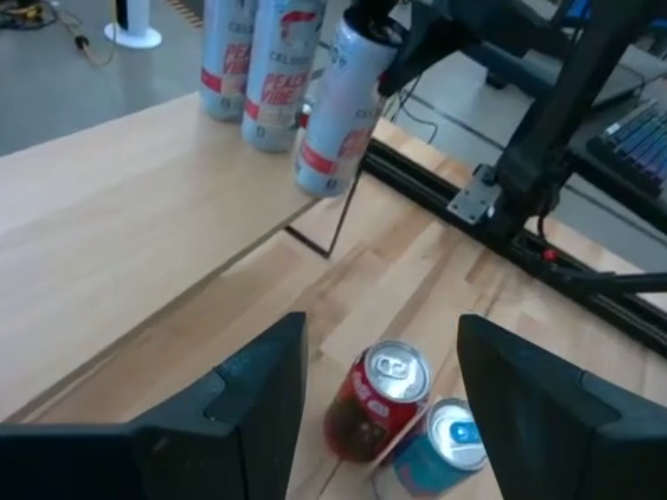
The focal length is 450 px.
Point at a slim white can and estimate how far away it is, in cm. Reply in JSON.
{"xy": [342, 102], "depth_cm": 34.8}
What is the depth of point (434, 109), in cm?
283.2
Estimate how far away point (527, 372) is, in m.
0.07
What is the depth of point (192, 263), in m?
0.34
